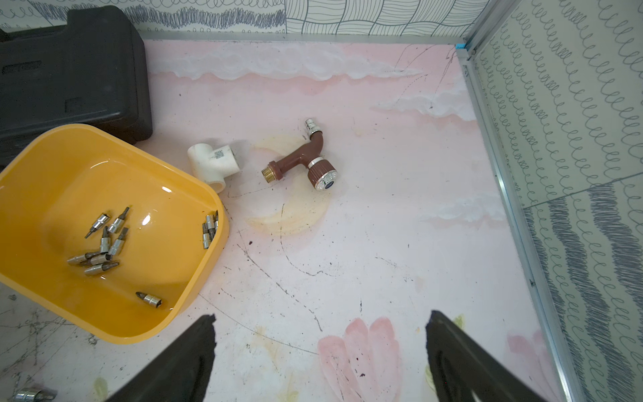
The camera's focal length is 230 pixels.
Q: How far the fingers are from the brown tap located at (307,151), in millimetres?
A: 257 millimetres
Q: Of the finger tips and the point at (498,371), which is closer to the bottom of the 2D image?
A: the point at (498,371)
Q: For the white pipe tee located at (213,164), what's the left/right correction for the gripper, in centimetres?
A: left: 14.2 centimetres
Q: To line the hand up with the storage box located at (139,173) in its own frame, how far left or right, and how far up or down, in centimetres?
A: left: 25.5 centimetres; down: 2.7 centimetres
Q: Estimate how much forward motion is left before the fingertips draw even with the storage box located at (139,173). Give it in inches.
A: 9.2 inches
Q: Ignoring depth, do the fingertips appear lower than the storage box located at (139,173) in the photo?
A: yes
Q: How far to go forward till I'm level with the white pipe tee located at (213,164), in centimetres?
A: 22.0 centimetres
